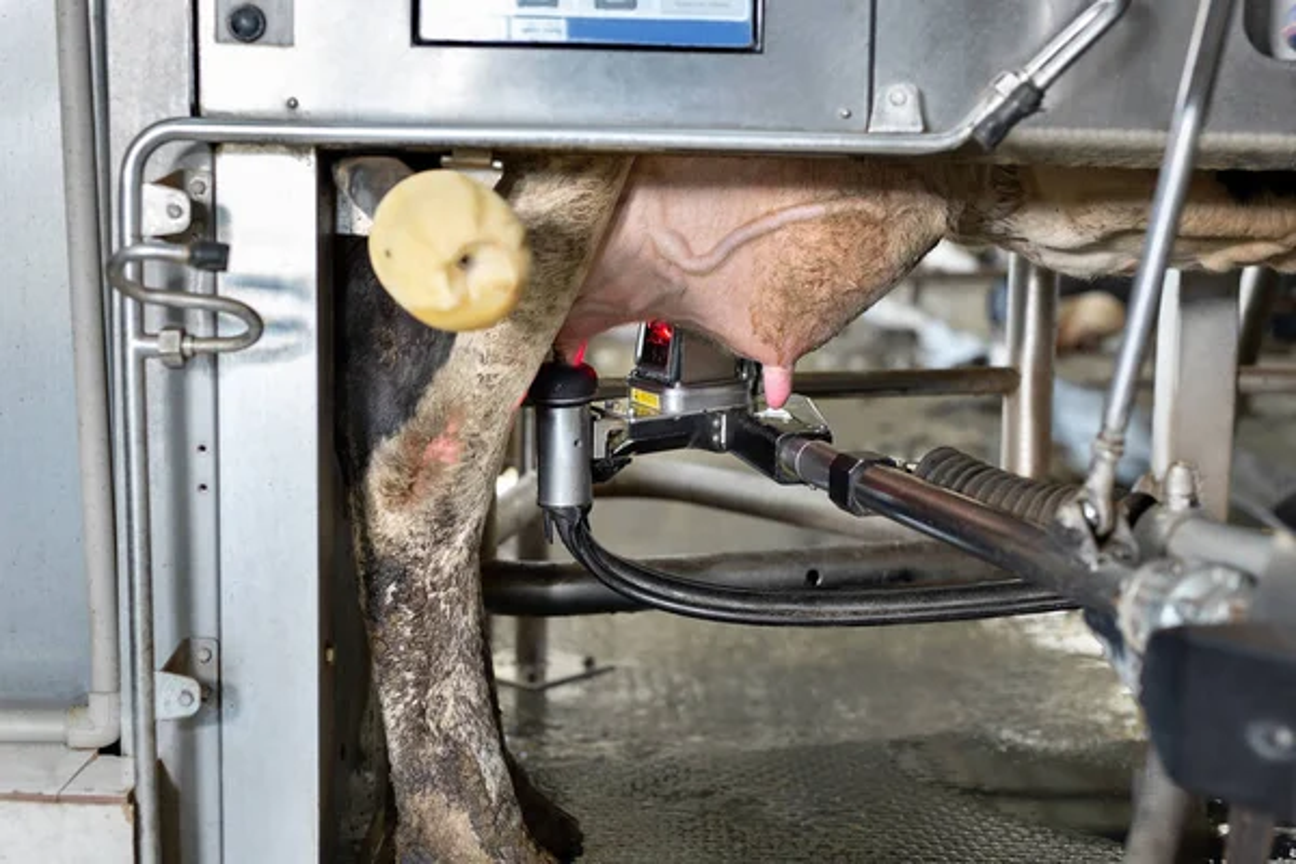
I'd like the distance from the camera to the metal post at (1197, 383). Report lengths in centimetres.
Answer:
282.7 centimetres, roughly.
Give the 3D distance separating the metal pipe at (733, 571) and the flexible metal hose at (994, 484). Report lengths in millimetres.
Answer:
Just about 698 millimetres.
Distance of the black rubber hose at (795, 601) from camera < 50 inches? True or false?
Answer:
false
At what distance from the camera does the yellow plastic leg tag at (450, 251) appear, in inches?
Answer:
I'd say 68.5 inches.
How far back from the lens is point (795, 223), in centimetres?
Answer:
Its depth is about 206.9 centimetres.
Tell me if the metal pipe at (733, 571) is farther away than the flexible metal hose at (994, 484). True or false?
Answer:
true
